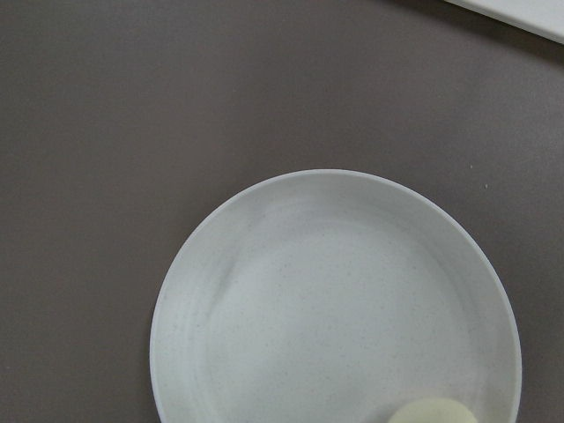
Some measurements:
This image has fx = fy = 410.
Input: Do you think the surface at (426, 22) or the surface at (477, 356) is closer to the camera? Reply in plain English.
Output: Weighing the surface at (426, 22) against the surface at (477, 356) for camera distance, the nearer is the surface at (477, 356).
Input: Give me the depth of the surface at (479, 128). Reply in plain English.
Output: In camera coordinates, the surface at (479, 128) has a depth of 10.3 inches.
Input: Tell me the distance between the camera and the surface at (313, 280). Reply in plain English.
Output: The photo places the surface at (313, 280) at a depth of 9.9 inches.
Input: What depth does the camera see the surface at (105, 374) at? Reply in plain English.
Output: From the lens, the surface at (105, 374) is about 10.6 inches away.
Input: Not the pixel distance, the real one: how far is the surface at (479, 128) from the surface at (33, 294)? Reply in plain English.
Output: The actual distance between the surface at (479, 128) and the surface at (33, 294) is close to 12.8 inches.
Input: what is distance of the surface at (550, 172) to the camera
Reply in plain English.
Output: In this image, the depth of the surface at (550, 172) is roughly 9.8 inches.
Input: distance from camera to the surface at (33, 294)? Reply in plain English.
Output: The camera sees the surface at (33, 294) at a depth of 11.4 inches.
Input: How far is the surface at (313, 280) located from the surface at (426, 22)? Reply in plain English.
Output: The surface at (313, 280) and the surface at (426, 22) sit about 7.6 inches from each other.
